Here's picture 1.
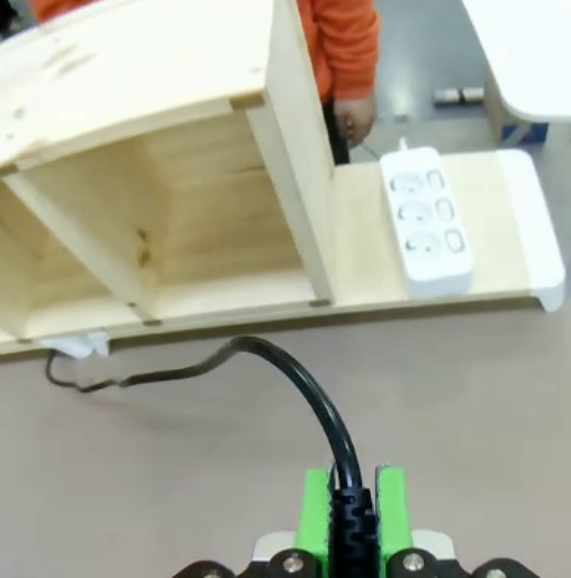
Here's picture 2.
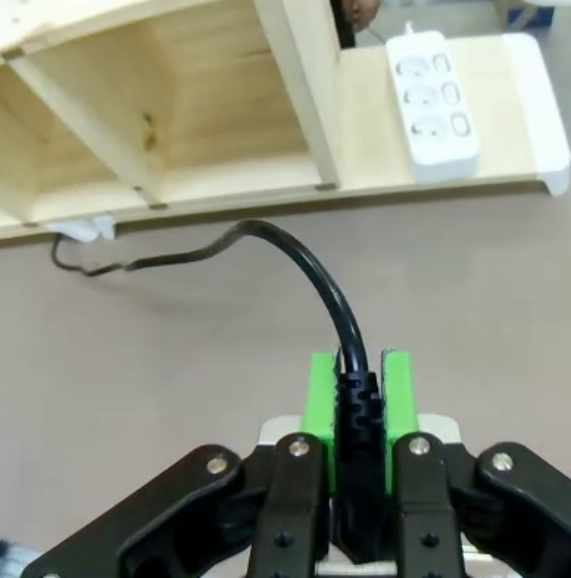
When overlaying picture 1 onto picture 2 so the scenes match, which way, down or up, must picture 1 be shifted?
Up

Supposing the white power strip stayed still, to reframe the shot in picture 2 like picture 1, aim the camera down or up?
Up

